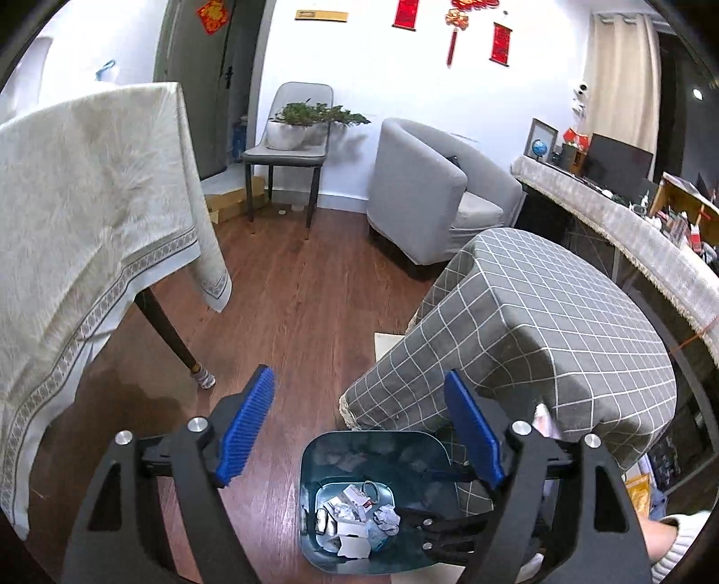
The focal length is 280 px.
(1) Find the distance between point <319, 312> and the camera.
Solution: 99.1 cm
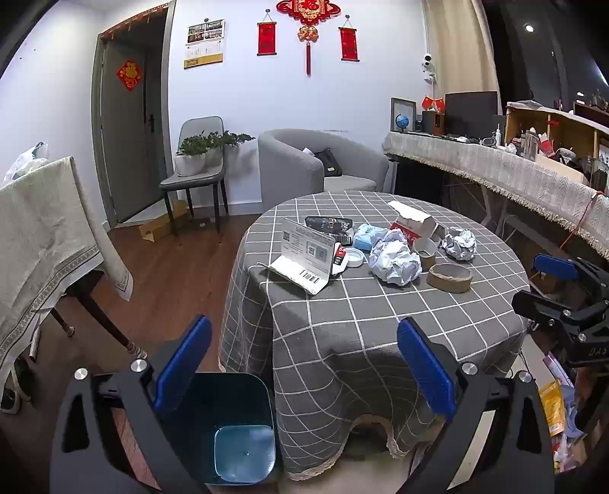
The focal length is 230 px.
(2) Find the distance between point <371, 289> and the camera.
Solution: 24.3 cm
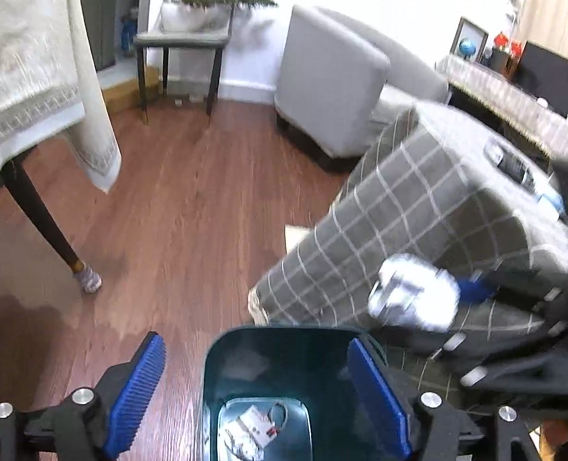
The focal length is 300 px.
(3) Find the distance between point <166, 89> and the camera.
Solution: 152.6 cm
